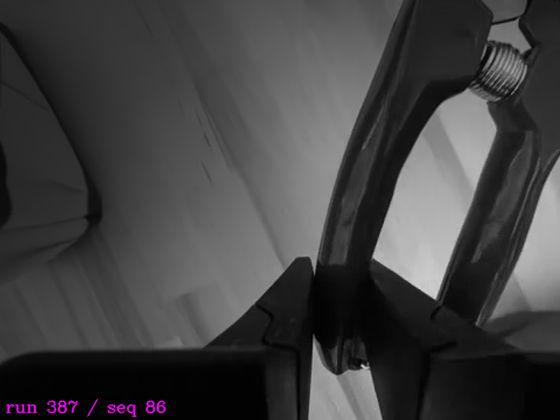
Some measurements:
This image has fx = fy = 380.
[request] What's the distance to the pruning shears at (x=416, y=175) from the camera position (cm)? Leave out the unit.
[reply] 24.6
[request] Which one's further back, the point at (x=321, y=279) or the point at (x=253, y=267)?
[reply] point at (x=253, y=267)
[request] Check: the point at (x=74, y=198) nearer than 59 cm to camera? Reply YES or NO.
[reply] YES
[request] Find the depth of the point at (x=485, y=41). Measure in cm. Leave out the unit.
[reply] 7.7
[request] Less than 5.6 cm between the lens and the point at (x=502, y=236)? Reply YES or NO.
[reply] NO
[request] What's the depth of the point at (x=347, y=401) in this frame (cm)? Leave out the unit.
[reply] 25.8
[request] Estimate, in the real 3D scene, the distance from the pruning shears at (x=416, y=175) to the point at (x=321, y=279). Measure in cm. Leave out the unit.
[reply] 17.8
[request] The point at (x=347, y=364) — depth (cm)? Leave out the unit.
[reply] 9.5
